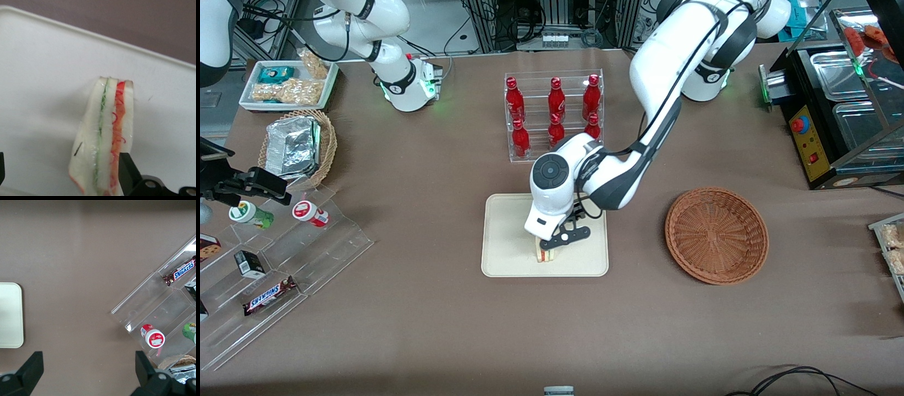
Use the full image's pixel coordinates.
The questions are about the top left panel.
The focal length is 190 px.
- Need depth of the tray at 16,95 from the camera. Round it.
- roughly 26cm
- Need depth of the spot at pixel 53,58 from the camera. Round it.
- roughly 25cm
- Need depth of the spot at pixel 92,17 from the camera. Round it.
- roughly 25cm
